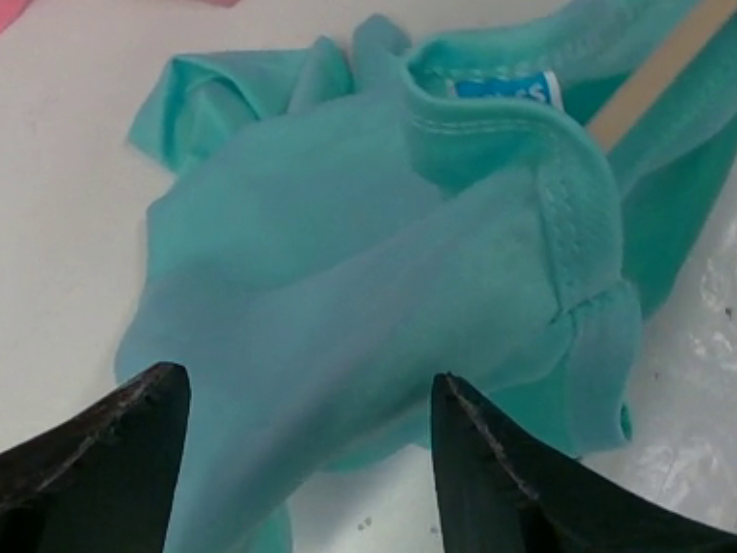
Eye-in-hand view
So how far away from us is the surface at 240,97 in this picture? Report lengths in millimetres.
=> Relative to the camera, the surface at 240,97 sits at a depth of 461 millimetres.
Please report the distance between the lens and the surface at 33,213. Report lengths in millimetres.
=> Relative to the camera, the surface at 33,213 sits at a depth of 489 millimetres.
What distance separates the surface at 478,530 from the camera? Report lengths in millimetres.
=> In camera coordinates, the surface at 478,530 has a depth of 96 millimetres.
